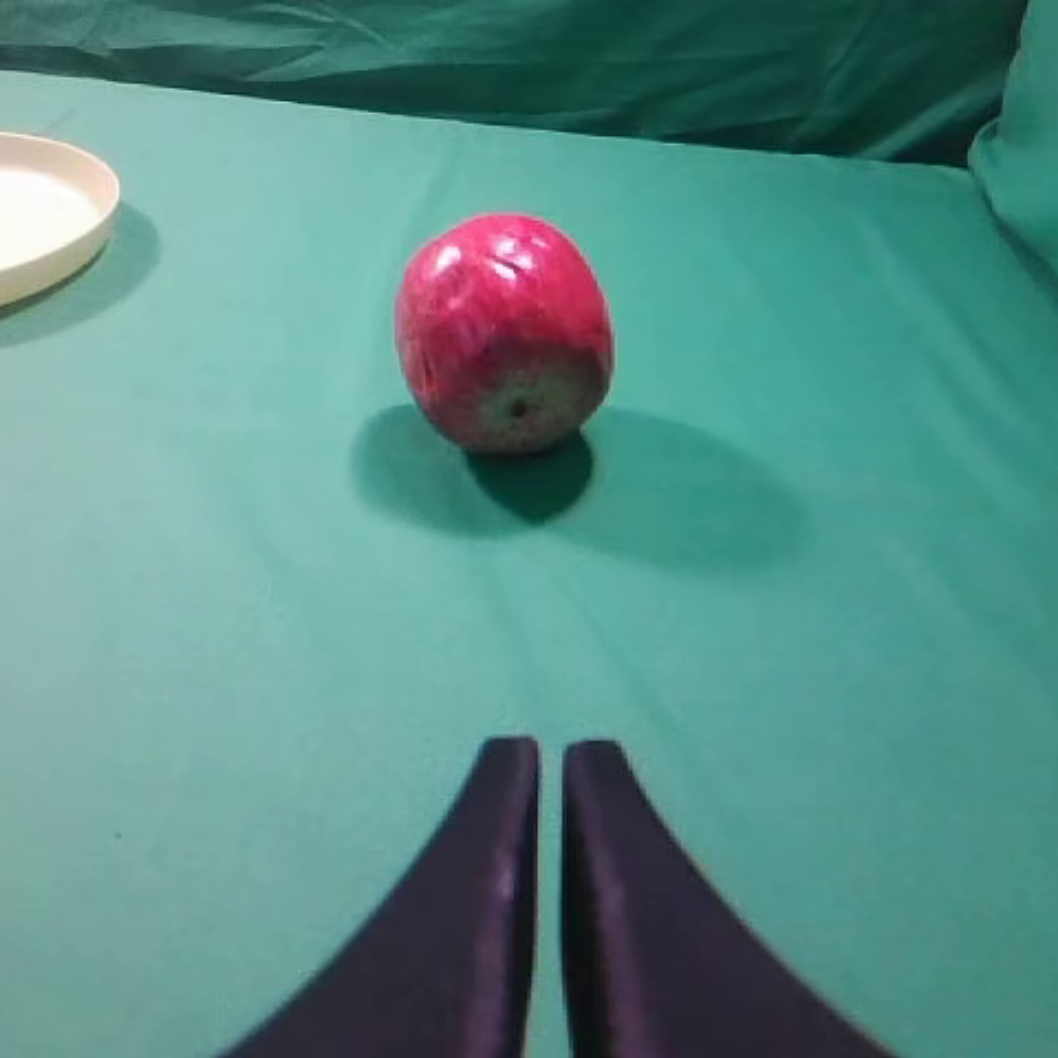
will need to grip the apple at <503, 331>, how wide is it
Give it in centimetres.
7.5 cm
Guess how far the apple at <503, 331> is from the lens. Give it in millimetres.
355 mm
